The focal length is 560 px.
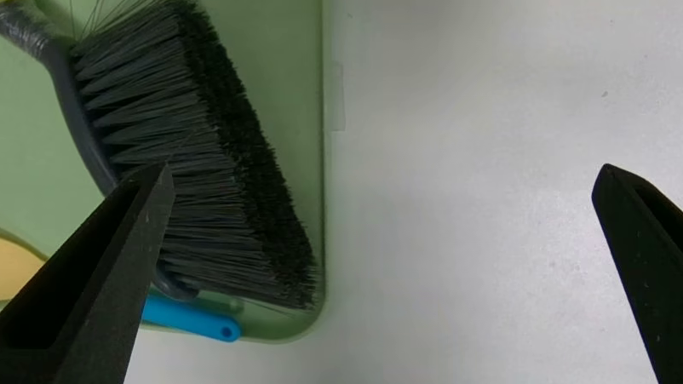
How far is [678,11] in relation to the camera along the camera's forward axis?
0.234 m

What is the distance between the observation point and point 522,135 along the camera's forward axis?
25.4cm

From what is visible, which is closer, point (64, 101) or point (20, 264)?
point (64, 101)

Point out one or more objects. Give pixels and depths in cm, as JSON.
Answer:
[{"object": "white table", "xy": [507, 66], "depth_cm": 25.0}]

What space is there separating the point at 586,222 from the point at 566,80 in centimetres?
6.5

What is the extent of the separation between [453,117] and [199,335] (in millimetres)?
183

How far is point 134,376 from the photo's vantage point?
326mm

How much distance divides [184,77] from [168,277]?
91 millimetres

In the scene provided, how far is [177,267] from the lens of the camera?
0.821 feet

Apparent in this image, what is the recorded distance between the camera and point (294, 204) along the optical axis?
27.8cm

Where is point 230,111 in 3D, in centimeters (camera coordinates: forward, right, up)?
(24.7, -4.9, 3.5)

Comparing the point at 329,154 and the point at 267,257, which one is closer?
the point at 267,257

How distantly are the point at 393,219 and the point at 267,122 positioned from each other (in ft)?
0.255

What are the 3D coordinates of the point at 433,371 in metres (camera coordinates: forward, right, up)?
(0.287, 0.048, -0.094)

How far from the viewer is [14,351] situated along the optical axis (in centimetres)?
7.5

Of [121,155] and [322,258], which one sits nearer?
[121,155]

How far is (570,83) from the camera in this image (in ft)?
0.809

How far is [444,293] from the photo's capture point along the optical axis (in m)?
0.277
